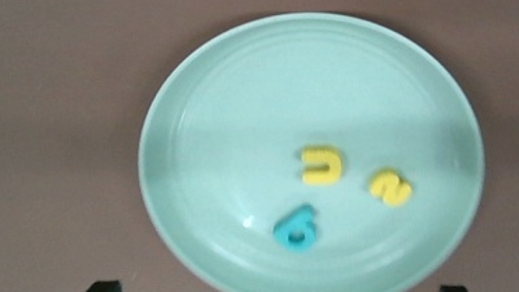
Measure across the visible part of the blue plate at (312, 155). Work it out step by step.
Actual size ≈ 19.8 cm
Edges: (139, 162), (483, 162)
Size in pixels = 483 - 139 = 344 px
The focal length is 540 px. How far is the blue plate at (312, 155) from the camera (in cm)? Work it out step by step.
Depth = focal length · actual size / size in pixels = 540 · 19.8 / 344 = 31.1 cm
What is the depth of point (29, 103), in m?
0.324
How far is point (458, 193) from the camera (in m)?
0.324
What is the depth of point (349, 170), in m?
0.335
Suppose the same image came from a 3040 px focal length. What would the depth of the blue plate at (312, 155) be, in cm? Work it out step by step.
Depth = focal length · actual size / size in pixels = 3040 · 19.8 / 344 = 175.0 cm
